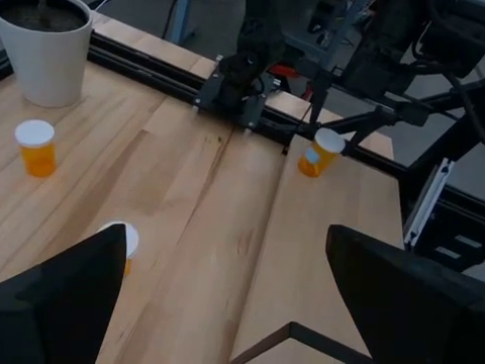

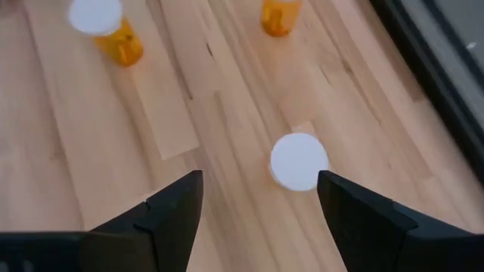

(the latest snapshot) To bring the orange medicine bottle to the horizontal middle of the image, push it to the right.
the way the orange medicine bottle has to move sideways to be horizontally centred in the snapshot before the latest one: left.
